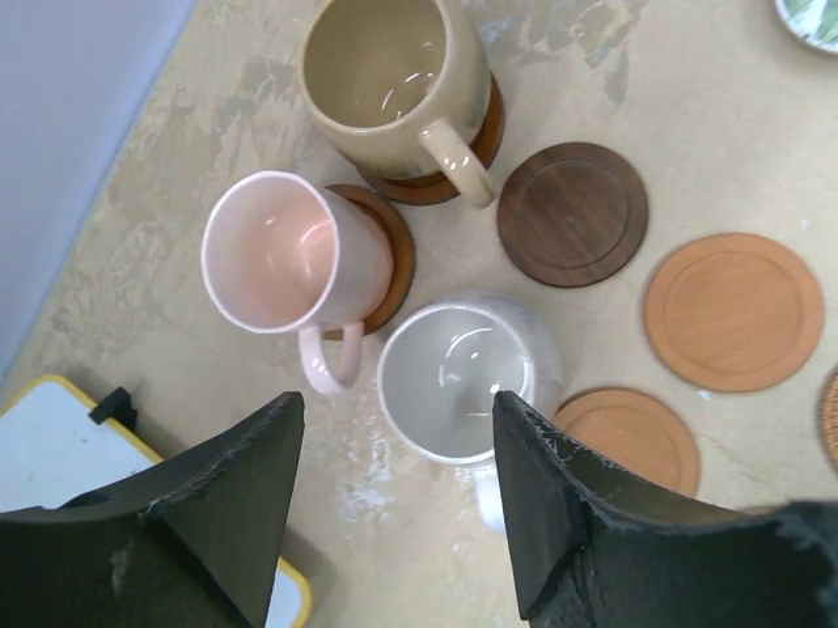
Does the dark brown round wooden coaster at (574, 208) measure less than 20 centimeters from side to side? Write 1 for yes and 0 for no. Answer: 1
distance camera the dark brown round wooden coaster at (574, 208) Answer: 31.1 centimeters.
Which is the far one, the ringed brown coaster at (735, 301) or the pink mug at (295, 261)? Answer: The pink mug.
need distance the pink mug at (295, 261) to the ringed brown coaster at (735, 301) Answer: 27.4 centimeters.
